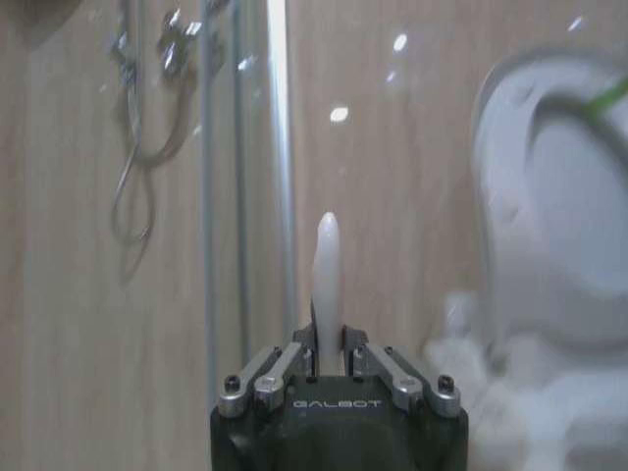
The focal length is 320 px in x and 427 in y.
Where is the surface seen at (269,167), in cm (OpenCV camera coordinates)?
(-14.0, -15.6, 93.3)

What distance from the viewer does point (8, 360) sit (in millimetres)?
1017

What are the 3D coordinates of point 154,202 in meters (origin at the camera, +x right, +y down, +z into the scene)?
(-0.521, -0.086, 1.017)

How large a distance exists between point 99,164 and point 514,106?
1.194 m

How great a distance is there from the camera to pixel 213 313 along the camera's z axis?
53.9 cm

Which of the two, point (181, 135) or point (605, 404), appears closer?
point (605, 404)

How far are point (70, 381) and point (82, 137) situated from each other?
59.7 cm

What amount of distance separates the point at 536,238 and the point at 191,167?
88.9 centimetres

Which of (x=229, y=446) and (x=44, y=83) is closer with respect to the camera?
(x=229, y=446)

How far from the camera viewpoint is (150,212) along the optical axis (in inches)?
39.97

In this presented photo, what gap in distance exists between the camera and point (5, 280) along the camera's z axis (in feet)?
3.383

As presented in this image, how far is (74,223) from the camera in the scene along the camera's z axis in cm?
104.2

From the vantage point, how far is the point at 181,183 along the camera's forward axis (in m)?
1.012

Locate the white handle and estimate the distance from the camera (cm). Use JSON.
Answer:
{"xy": [327, 266], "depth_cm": 19.7}

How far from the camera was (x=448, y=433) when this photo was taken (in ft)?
0.372

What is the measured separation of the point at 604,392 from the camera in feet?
1.748

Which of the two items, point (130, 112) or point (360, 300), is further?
point (130, 112)

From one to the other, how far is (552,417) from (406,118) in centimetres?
66.4
